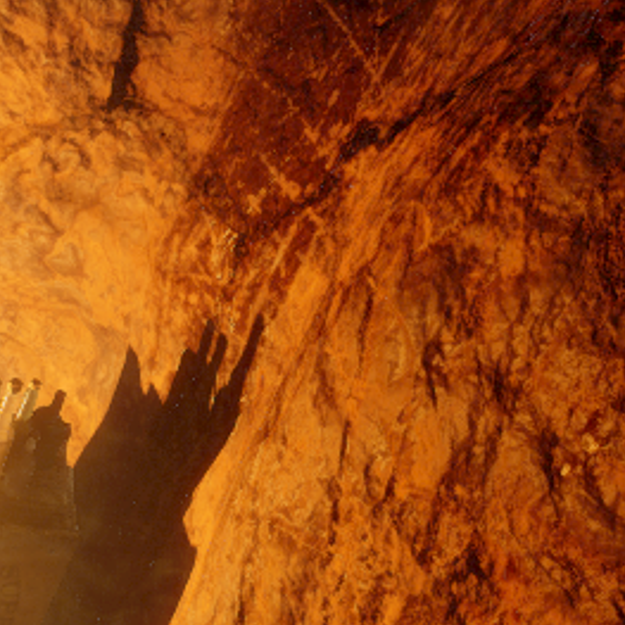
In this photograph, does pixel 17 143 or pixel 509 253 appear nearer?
pixel 509 253

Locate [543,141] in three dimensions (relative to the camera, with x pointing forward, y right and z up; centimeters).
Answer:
(135, 38, 29)

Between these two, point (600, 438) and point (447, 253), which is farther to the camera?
point (447, 253)

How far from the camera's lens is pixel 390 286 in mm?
1580

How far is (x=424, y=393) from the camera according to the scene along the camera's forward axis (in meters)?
1.42

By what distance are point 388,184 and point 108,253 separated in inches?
79.5

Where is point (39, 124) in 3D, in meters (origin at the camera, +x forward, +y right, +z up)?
(3.15, -1.16, 0.79)

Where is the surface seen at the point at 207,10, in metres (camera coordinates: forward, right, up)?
(3.09, -0.43, 1.21)

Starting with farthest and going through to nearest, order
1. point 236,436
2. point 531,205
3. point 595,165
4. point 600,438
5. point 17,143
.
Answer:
1. point 17,143
2. point 236,436
3. point 531,205
4. point 595,165
5. point 600,438

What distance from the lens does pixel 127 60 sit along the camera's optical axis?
10.5 ft

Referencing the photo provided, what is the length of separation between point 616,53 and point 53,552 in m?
2.36

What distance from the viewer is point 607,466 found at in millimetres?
1089

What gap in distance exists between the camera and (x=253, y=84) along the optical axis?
9.52 feet

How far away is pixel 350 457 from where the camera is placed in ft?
5.02

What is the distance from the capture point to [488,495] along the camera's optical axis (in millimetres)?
1280

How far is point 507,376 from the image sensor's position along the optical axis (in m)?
1.28

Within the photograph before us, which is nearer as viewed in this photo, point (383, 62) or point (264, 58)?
point (383, 62)

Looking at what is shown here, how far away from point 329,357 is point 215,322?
4.15 feet

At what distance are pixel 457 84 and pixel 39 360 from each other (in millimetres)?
2946

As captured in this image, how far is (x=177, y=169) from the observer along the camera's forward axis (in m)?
3.22

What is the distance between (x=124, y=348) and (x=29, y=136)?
3.50ft

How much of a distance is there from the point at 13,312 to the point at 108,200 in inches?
38.1

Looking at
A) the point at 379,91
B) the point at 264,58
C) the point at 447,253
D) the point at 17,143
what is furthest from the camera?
the point at 17,143
